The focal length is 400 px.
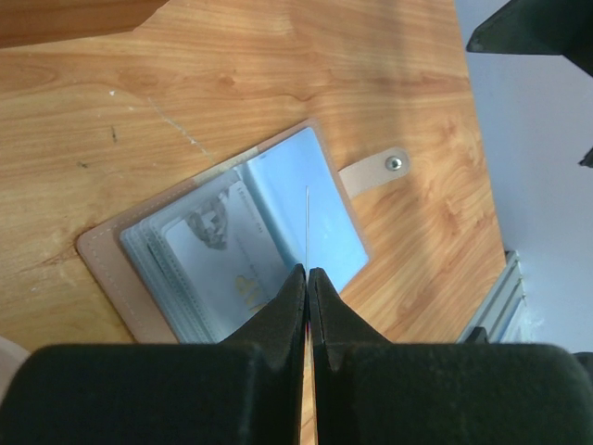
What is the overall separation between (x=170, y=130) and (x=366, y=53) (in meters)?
0.203

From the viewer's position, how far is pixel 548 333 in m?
0.605

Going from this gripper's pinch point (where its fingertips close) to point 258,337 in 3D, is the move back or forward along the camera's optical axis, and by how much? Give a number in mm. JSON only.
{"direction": "back", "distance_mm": 66}

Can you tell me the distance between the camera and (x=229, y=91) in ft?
0.697

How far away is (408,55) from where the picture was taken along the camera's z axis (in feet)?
1.247

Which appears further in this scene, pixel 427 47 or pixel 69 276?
pixel 427 47

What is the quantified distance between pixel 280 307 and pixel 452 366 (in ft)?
0.241

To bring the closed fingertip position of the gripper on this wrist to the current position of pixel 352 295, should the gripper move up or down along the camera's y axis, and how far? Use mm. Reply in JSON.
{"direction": "down", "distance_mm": 30}

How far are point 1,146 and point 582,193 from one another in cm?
61.8

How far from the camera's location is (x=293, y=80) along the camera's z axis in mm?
252

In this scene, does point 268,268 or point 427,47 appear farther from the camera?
point 427,47

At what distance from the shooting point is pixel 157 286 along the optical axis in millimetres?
159

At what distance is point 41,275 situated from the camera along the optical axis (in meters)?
0.141

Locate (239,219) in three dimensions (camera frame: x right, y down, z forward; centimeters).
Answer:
(-2.7, -0.1, 19.0)

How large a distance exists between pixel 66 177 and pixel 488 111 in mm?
559

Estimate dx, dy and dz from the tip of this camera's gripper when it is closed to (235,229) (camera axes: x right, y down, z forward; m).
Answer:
(-0.033, -0.017, 0.038)

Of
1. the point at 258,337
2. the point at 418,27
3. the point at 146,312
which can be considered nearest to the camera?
the point at 258,337

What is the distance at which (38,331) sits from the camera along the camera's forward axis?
0.139 m

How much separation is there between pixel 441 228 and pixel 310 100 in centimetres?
20.9

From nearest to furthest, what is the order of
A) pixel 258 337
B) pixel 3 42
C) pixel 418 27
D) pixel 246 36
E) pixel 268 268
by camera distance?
1. pixel 258 337
2. pixel 3 42
3. pixel 268 268
4. pixel 246 36
5. pixel 418 27

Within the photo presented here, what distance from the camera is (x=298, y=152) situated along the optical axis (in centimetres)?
23.5

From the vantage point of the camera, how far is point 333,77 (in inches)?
11.14

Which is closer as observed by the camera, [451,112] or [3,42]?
[3,42]

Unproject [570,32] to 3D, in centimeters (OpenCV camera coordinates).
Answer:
(15.9, -11.0, 22.4)

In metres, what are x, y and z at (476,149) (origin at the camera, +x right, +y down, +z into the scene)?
(0.230, -0.093, 0.500)

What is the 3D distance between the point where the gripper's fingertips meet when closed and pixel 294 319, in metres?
0.055

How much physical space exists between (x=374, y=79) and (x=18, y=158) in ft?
0.863
